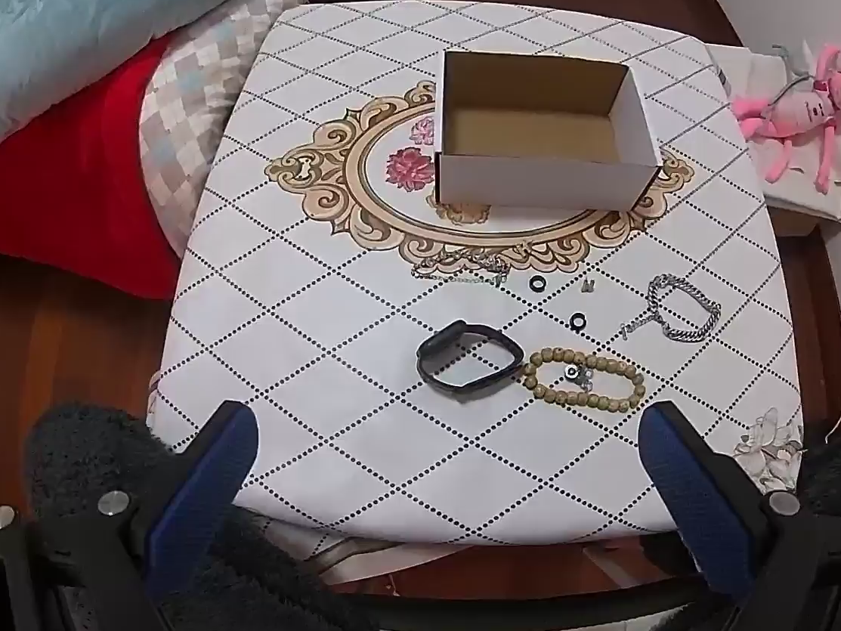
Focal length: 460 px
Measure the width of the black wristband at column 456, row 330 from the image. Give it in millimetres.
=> 67 mm
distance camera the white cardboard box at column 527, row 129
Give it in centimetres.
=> 42 cm
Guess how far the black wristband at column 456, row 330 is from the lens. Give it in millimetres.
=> 331 mm
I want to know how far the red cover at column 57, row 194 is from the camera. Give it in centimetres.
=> 44 cm
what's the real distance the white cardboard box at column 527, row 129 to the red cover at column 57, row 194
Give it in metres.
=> 0.58 m
